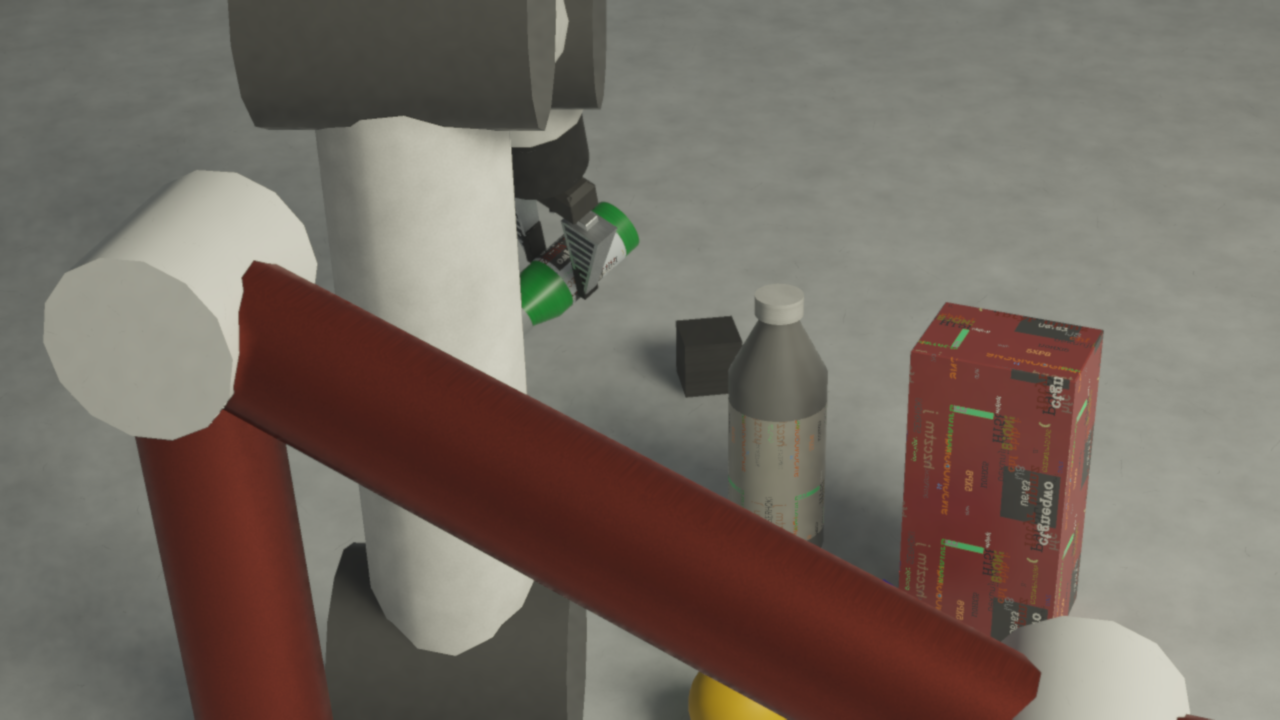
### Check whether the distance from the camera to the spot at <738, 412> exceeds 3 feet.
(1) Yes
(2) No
1

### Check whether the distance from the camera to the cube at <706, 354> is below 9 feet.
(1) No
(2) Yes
2

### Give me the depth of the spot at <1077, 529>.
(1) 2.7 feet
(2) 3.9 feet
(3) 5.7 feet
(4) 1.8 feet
2

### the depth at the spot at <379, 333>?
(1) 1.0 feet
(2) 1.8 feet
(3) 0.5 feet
2

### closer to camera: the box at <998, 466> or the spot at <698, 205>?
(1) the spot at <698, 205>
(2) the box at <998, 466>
2

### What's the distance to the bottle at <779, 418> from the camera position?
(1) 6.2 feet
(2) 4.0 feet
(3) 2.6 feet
2

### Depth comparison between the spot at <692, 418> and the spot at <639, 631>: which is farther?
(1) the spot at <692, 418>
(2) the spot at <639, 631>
1

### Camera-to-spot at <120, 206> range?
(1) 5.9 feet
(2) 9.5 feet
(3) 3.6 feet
1

